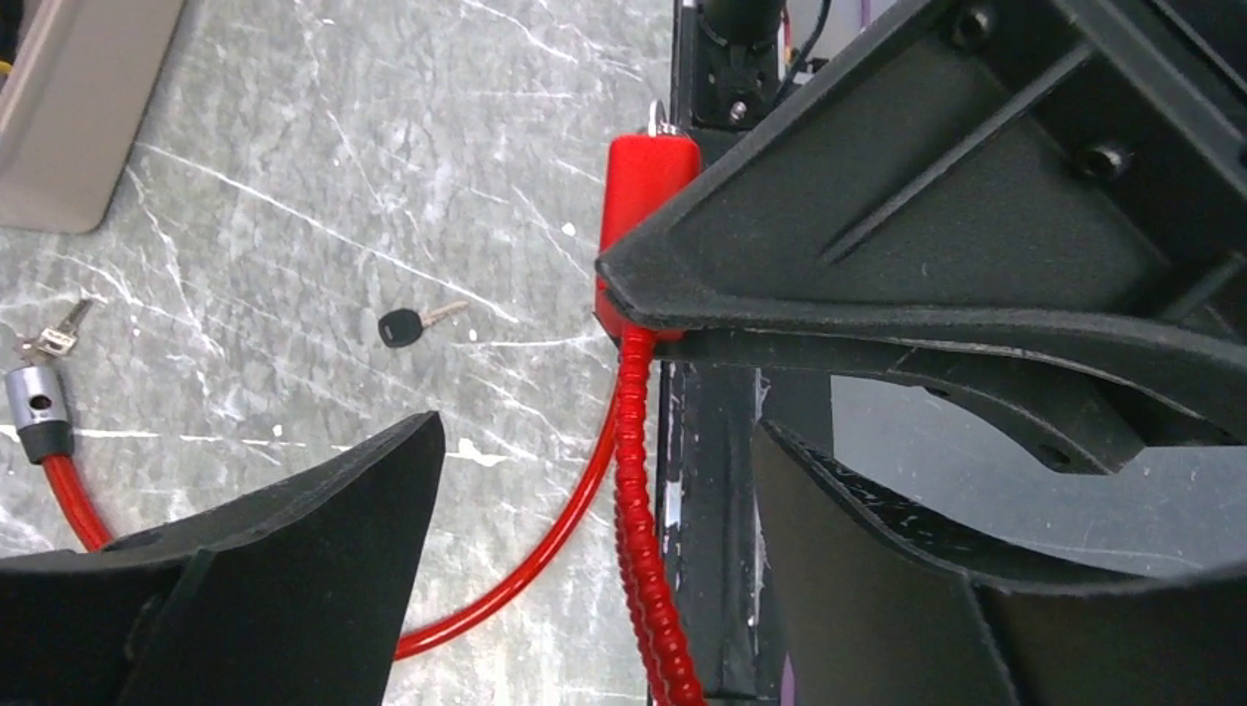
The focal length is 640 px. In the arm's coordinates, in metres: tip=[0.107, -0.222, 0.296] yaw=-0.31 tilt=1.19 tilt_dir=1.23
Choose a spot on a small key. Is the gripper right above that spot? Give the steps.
Small key: pixel (405, 324)
Spot straight below the gripper: (580, 509)
Offset right in the picture: about -0.126 m
Offset up in the picture: about 0.124 m
Picture right, in the arm's axes = (cos(yaw), sin(yaw)) = (cos(-0.31), sin(-0.31)) = (0.952, -0.305)
Picture up, in the arm's axes = (-sin(yaw), cos(yaw)) = (0.305, 0.952)
Move = offset right * picture right + offset up * picture up = -0.126 * (0.952, -0.305) + 0.124 * (0.305, 0.952) = (-0.082, 0.156) m
Goal = tip + move = (0.107, -0.222) + (-0.082, 0.156) = (0.025, -0.066) m
Length of the move = sqrt((-0.082)^2 + 0.156^2) = 0.176 m
Lined up (within 0.02 m)? 0.176 >= 0.02, so no
